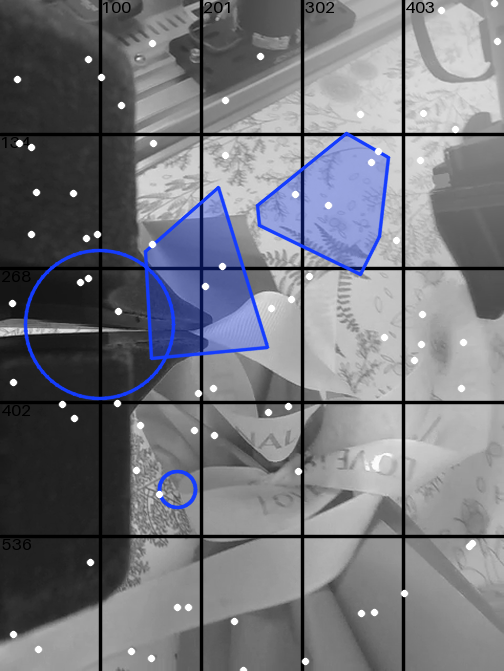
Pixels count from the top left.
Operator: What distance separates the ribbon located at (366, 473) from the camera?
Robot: Looks like 0.169 metres.
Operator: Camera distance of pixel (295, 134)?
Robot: Around 0.361 metres.
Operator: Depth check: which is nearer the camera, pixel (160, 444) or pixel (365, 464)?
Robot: Pixel (365, 464) sits closer.
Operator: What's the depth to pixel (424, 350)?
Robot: Roughly 0.278 metres from the viewpoint.
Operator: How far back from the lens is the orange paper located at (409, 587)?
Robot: Somewhere near 0.163 metres.
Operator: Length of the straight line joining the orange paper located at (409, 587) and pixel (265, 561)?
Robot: 0.059 metres
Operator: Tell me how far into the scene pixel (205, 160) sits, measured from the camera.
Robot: The depth is 0.338 metres.
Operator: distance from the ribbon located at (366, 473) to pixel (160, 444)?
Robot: About 0.104 metres.
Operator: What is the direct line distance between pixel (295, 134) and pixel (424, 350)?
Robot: Close to 0.220 metres.
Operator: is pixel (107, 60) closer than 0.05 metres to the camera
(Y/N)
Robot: Y
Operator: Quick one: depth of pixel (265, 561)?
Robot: Close to 0.179 metres.
